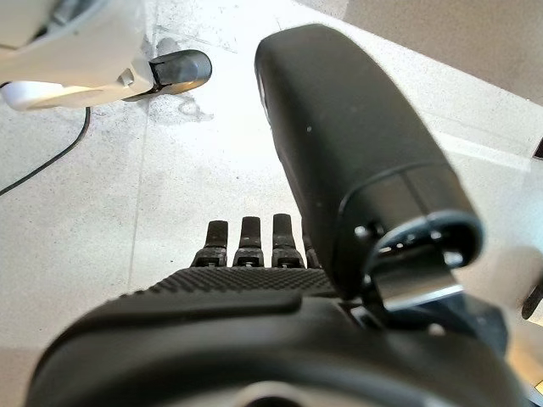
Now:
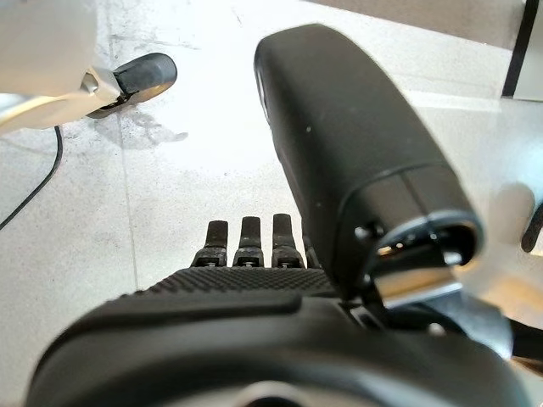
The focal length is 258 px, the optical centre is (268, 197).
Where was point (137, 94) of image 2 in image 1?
[170, 87]
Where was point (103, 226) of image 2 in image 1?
[111, 203]
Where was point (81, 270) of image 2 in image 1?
[83, 239]
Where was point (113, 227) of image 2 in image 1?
[120, 205]
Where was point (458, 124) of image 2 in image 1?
[483, 174]
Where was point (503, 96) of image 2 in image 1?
[535, 156]
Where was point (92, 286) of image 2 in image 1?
[90, 256]
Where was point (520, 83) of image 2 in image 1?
out of view
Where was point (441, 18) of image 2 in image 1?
[487, 66]
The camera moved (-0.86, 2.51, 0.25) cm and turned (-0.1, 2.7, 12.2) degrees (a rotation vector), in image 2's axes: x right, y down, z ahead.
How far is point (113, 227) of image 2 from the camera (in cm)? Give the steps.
In image 1: (120, 205)
Lens distortion: small
Without the rotation = (120, 205) rotated by (0.1, -2.7, -12.2) degrees = (109, 238)
Shift in y = 238 - 227 = 11 px
Pixels from centre = 238 - 197 = 41 px
Depth = (focal length * move down - pixels from centre * move ahead) / shift = (258 * 2.51 - 41 * 0.25) / 11 = (647.58 - 10.25) / 11 = 637.33 / 11 = 57.9 cm
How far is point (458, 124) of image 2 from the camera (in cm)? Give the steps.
In image 1: (483, 174)
Lens distortion: small
Without the rotation = (483, 174) rotated by (0.1, -2.7, -12.2) degrees = (454, 132)
Shift in y = 132 - 124 = 8 px, too small to triangulate
Depth ~ 74.9 cm
